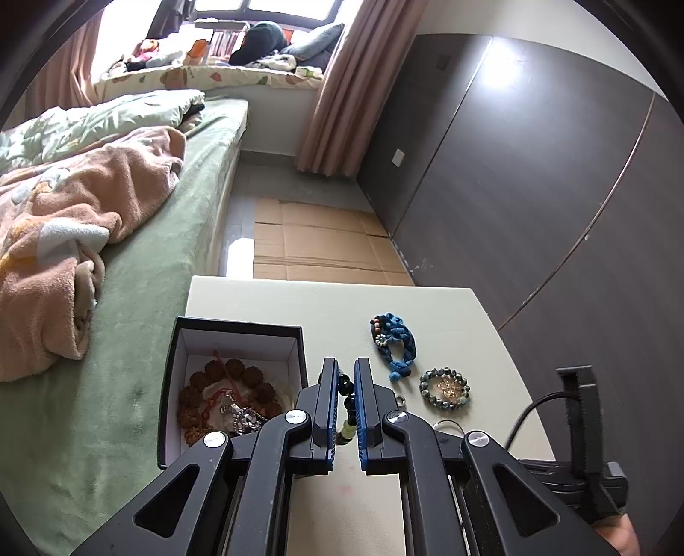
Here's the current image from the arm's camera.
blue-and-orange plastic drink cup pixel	not in the image
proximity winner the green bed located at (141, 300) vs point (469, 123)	green bed located at (141, 300)
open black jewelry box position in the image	(239, 333)
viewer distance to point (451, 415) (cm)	26.2
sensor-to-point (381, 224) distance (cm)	142.2
